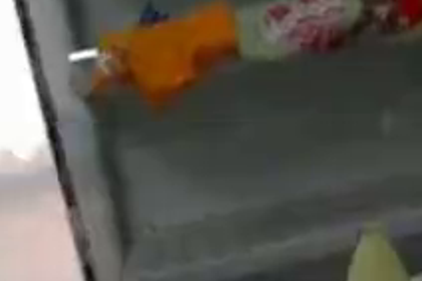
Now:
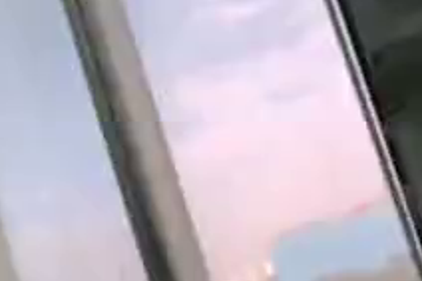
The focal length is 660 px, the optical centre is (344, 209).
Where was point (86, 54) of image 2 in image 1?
out of view
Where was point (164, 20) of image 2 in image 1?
out of view
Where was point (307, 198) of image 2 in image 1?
out of view
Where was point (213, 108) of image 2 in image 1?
out of view
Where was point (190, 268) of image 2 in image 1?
out of view
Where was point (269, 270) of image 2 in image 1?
out of view
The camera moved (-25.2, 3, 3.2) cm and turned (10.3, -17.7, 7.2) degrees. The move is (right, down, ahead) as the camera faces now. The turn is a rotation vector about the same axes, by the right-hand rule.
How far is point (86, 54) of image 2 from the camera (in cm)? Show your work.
Same point in image 1: out of view, so can't triangulate
Estimated depth: about 183.2 cm
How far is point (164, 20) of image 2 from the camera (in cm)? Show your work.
Same point in image 1: out of view, so can't triangulate
Estimated depth: about 181.8 cm
